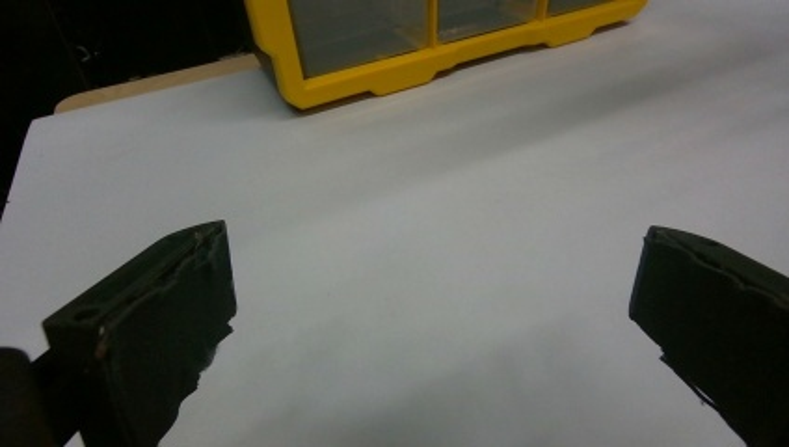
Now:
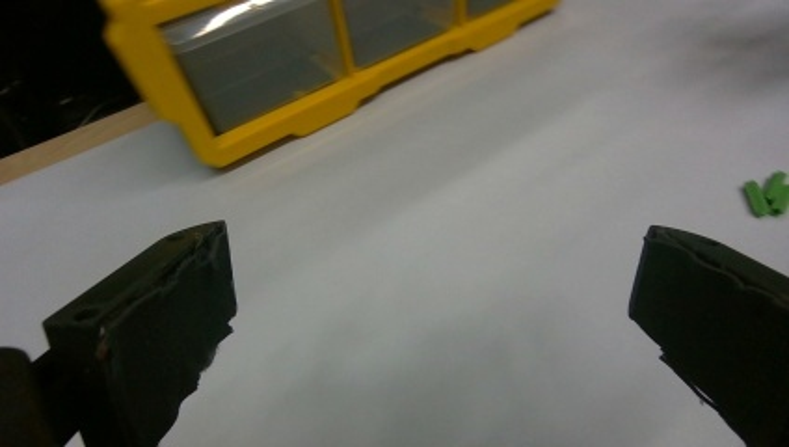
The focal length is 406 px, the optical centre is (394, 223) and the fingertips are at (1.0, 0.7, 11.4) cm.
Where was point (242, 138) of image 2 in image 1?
[328, 84]
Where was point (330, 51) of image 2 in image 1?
[416, 23]
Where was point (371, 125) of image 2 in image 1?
[442, 97]
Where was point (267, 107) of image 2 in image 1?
[353, 61]
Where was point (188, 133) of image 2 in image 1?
[281, 70]
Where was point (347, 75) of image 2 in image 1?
[429, 45]
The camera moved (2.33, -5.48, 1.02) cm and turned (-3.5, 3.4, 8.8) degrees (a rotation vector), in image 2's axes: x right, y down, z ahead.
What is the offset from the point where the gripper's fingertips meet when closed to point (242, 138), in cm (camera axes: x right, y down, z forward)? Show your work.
In image 1: (328, 84)
Lens distortion: small
Corrected for the turn = (328, 84) rotated by (3.5, -3.4, -8.8) degrees = (278, 68)
Parallax in y = 68 - 138 = -70 px
Pixels from centre = 68 - 223 = -155 px
Depth = (focal length × move down - pixels from centre × move ahead) / parallax = (406 × (-5.48) - (-155) × 1.02) / (-70) = (-2224.88 - (-158.1)) / (-70) = -2066.78 / (-70) = 29.5 cm
Right of the camera = (x - centre x) × depth / focal length = (242 - 394) × 29.5 / 406 = -11.0 cm
Down from the camera = (y - centre y) × depth / focal length = (138 - 223) × 29.5 / 406 = -6.2 cm
From the fingertips = (right, down, depth) - fingertips = (-11.0, -6.2, 29.5) - (1.0, 0.7, 11.4) = (-12.0, -6.9, 18.1) cm
Between the fingers? no
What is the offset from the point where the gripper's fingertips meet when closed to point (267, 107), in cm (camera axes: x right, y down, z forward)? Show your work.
In image 1: (353, 61)
Lens distortion: small
Corrected for the turn = (353, 61) rotated by (3.5, -3.4, -8.8) degrees = (300, 40)
Parallax in y = 40 - 107 = -67 px
Pixels from centre = 40 - 223 = -183 px
Depth = (focal length × move down - pixels from centre × move ahead) / parallax = (406 × (-5.48) - (-183) × 1.02) / (-67) = (-2224.88 - (-186.66)) / (-67) = -2038.22 / (-67) = 30.4 cm
Right of the camera ≈ -9.6 cm
Down from the camera ≈ -8.8 cm
From the fingertips = (right, down, depth) - fingertips = (-9.6, -8.8, 30.4) - (1.0, 0.7, 11.4) = (-10.6, -9.5, 19.0) cm
Between the fingers? no
